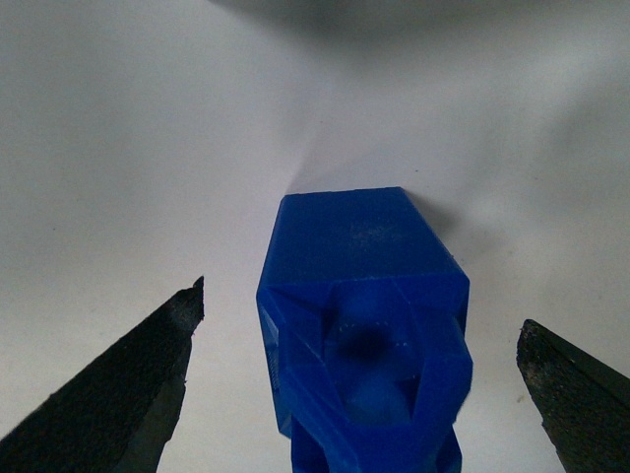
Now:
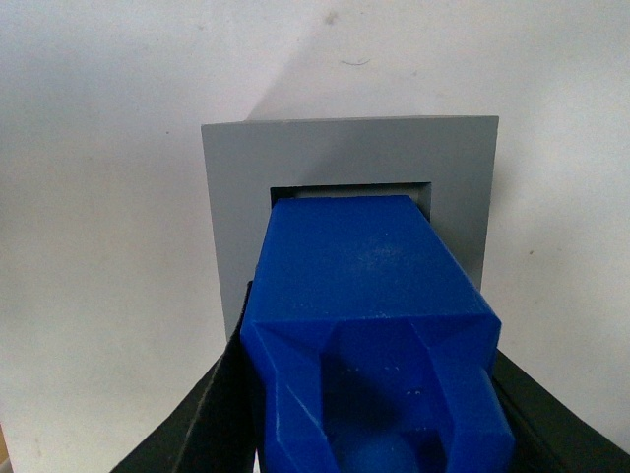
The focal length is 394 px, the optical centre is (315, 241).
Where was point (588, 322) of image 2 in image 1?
out of view
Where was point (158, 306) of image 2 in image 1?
[28, 88]
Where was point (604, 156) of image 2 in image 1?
out of view
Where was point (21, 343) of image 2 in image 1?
out of view
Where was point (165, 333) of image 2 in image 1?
[58, 137]
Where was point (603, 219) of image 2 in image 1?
out of view
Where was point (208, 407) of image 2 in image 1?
on the gripper
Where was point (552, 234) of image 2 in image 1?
out of view
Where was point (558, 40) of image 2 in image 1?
out of view
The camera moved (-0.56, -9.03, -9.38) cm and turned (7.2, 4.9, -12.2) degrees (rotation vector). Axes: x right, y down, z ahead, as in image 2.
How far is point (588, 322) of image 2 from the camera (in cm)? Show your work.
Match in image 1: out of view, so can't triangulate
Depth by eye ~ 23.1 cm
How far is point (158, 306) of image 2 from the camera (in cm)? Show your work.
Match in image 1: (28, 88)
Lens distortion: small
Without the rotation = (28, 88) rotated by (-7.2, -4.9, 12.2) degrees = (25, 74)
Parallax in y = 74 - 306 = -232 px
Pixels from centre = 74 - 241 = -167 px
Depth = (focal length * move down - pixels from centre * move ahead) / parallax = (394 * (-9.03) - (-167) * (-9.38)) / (-232) = (-3557.82 - 1566.46) / (-232) = -5124.28 / (-232) = 22.1 cm
